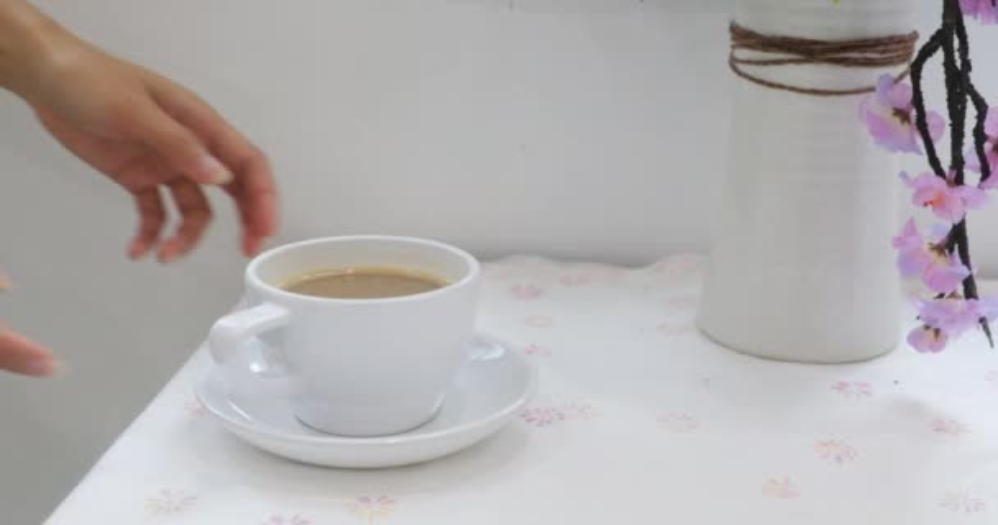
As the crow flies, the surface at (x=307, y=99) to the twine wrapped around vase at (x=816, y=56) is 32.7 centimeters.
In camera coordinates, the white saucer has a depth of 79.6 centimeters.
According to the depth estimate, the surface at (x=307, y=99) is 109.3 centimeters from the camera.
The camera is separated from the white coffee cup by 80.8 centimeters.
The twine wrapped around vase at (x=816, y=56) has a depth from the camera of 89.7 centimeters.
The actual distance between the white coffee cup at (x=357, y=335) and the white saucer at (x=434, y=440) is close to 5.6 centimeters.
